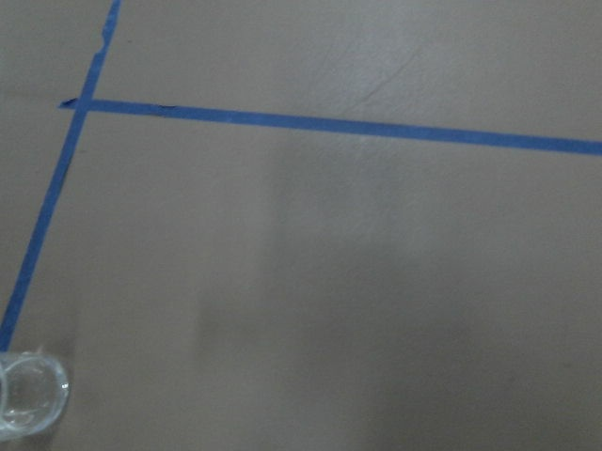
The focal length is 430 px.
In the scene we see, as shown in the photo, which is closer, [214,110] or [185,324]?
[185,324]

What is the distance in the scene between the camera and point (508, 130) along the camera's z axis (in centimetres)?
29.6

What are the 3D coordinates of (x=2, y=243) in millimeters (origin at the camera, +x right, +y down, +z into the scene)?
(-206, 14, 298)

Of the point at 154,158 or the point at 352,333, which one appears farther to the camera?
the point at 154,158

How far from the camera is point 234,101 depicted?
0.317 meters

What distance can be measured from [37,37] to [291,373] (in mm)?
328

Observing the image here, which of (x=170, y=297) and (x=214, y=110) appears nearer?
(x=170, y=297)

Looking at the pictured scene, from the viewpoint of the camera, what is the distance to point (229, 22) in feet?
1.108

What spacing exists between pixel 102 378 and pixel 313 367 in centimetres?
13.1

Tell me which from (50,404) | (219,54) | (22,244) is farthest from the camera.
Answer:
(219,54)

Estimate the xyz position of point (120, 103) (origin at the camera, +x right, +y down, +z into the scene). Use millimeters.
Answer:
(-135, -90, 324)

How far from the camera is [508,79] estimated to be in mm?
307

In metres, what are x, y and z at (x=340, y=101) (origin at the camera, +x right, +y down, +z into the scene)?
(0.028, -0.088, 0.311)

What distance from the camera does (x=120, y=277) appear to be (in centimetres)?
28.5

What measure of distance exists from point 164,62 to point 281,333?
0.725ft

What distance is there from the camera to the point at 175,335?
0.272 m

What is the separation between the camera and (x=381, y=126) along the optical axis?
0.303 meters

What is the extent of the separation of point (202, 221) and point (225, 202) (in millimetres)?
20

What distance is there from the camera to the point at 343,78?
31.6 centimetres

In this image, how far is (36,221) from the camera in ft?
0.988

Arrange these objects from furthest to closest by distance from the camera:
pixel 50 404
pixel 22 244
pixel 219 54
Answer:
pixel 219 54 > pixel 22 244 > pixel 50 404

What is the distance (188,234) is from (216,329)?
2.59 inches

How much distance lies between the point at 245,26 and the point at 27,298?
0.249 m
